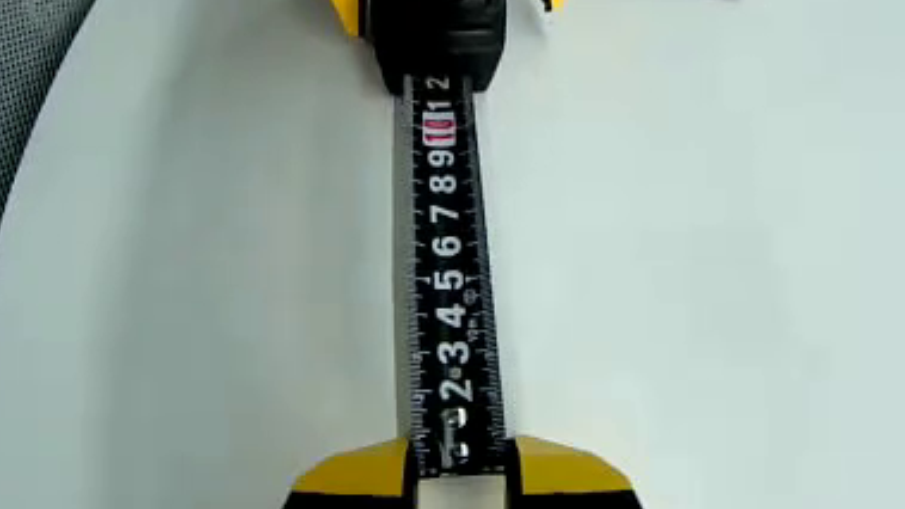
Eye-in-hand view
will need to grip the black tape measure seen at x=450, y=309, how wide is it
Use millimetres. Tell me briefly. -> Around 21 millimetres, I'd say.
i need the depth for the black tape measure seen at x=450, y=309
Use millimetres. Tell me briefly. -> The depth is 132 millimetres.
